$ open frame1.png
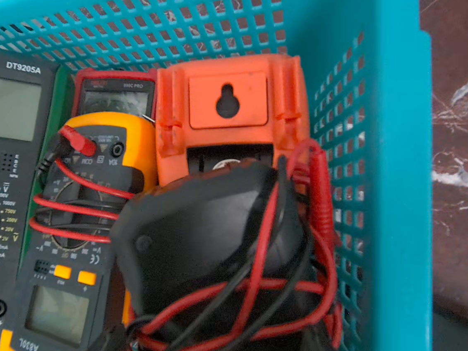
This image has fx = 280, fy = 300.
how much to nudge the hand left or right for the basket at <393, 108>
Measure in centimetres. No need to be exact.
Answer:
It comes to 7 cm right.
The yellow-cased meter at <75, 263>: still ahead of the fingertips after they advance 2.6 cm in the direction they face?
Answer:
yes
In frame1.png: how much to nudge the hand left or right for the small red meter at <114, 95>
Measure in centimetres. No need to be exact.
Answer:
Close to 7 cm left.
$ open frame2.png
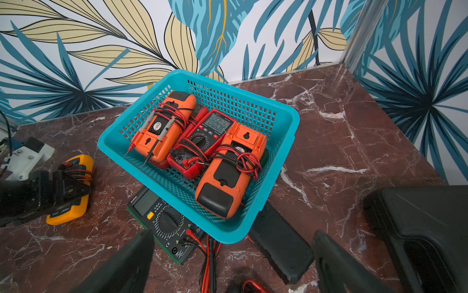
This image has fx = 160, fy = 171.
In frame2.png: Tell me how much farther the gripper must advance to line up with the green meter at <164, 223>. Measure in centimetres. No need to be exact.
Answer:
Close to 16 cm.
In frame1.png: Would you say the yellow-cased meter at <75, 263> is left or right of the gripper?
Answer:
Pretty sure it's left.
